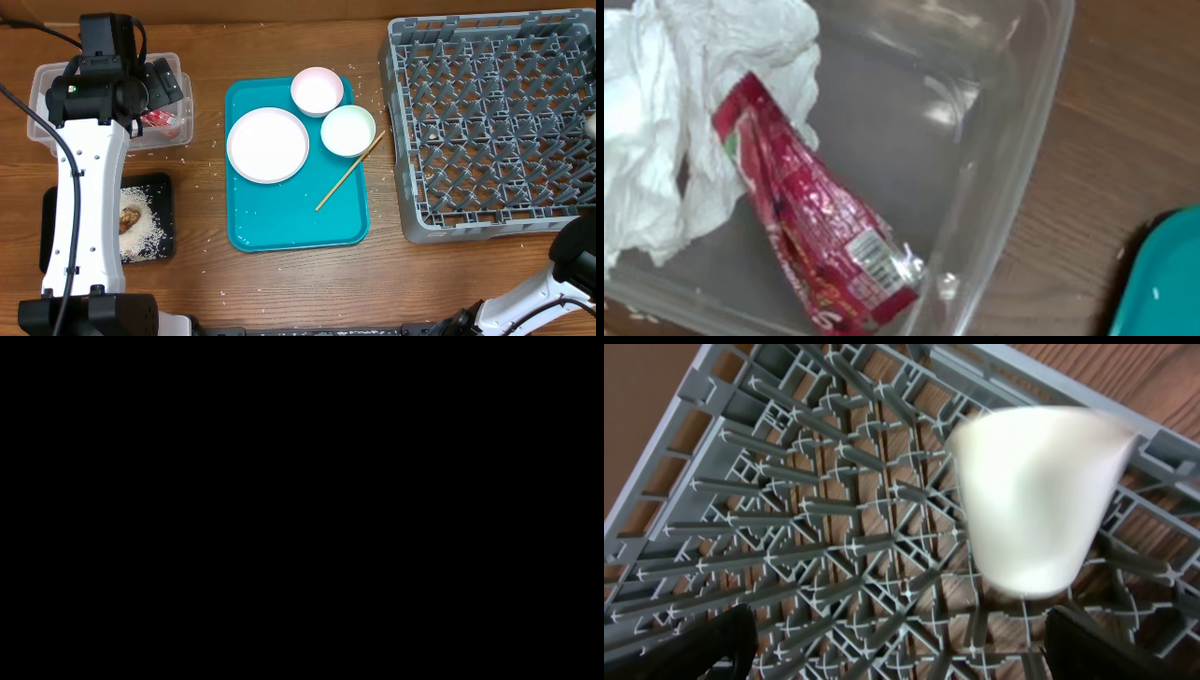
> How far does the red wrapper located at column 815, row 235 sit from the crumpled napkin located at column 664, row 116 (millimeters)?
97mm.
> How far away does the crumpled napkin located at column 664, row 116 sit from the point where this was shot (millimeters)?
346mm.
> Which one is more distant from the lens: the red wrapper located at column 815, row 235 or the surface at column 1134, row 5?
The surface at column 1134, row 5.
> how far away is the surface at column 696, row 47 from the surface at column 742, row 333
(Unit: millimeters)
143mm.
